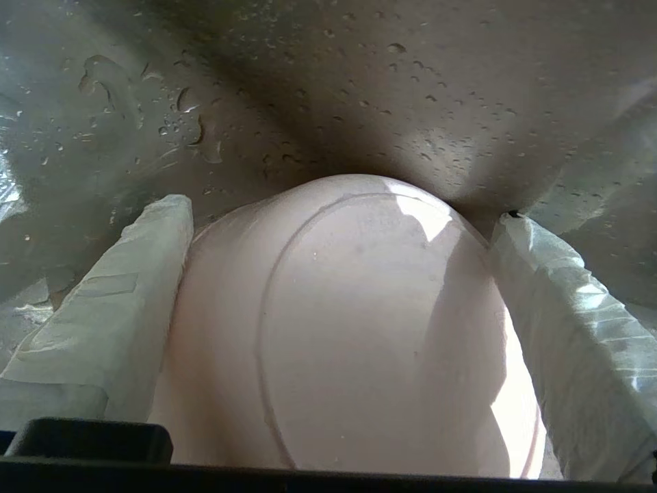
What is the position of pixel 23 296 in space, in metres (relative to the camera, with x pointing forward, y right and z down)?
(0.129, -0.093, 0.015)

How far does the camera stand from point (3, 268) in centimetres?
12.2

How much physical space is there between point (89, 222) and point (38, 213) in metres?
0.01

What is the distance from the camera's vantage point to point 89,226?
139mm

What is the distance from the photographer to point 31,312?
130mm

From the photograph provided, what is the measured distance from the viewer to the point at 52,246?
0.13 m

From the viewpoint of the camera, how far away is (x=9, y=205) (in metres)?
0.12

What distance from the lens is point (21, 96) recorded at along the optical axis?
0.12m

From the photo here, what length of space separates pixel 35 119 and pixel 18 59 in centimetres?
1.6

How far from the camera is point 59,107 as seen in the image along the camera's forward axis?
0.13 meters

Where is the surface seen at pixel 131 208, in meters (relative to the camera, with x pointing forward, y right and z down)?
(0.145, -0.066, -0.013)

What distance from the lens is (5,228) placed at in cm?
12.2

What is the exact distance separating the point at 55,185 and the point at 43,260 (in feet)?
0.08

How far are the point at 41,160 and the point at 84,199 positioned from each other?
0.055 feet

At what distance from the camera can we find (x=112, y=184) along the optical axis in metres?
0.14

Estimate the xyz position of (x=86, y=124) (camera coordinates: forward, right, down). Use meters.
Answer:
(0.132, -0.075, -0.038)
